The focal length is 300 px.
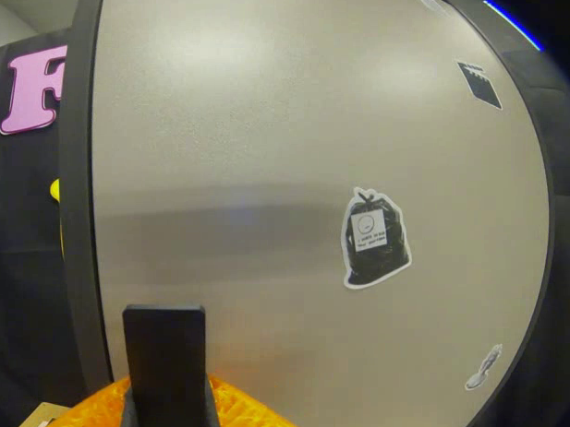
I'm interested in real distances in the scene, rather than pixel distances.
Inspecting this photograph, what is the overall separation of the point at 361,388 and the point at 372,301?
2.67 inches

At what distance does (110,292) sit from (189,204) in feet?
0.202

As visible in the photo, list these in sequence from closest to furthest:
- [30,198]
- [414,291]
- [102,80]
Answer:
[102,80] → [414,291] → [30,198]

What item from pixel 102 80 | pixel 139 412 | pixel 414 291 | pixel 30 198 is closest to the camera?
pixel 139 412

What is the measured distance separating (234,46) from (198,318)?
0.487 feet

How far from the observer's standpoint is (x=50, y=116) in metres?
0.615

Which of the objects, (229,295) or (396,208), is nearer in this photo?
(229,295)

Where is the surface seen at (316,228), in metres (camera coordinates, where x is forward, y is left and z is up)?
(0.141, -0.015, -0.008)

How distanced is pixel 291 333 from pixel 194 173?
0.100 meters

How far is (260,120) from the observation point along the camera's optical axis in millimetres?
135

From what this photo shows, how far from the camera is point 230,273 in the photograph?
13.1 cm

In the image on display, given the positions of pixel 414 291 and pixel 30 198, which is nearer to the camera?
pixel 414 291

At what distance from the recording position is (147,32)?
12.2 cm

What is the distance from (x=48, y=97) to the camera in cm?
60.9

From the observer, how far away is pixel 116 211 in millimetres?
117

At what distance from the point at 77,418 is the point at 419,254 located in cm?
19.0

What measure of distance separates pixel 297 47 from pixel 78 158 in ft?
0.438

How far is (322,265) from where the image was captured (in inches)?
5.62

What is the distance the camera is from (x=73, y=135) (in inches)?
4.43

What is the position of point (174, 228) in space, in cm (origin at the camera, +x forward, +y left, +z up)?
(12.4, 4.9, -0.7)

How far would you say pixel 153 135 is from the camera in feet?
0.400

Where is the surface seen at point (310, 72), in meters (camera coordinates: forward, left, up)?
(0.143, -0.021, 0.084)

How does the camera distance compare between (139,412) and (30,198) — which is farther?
(30,198)
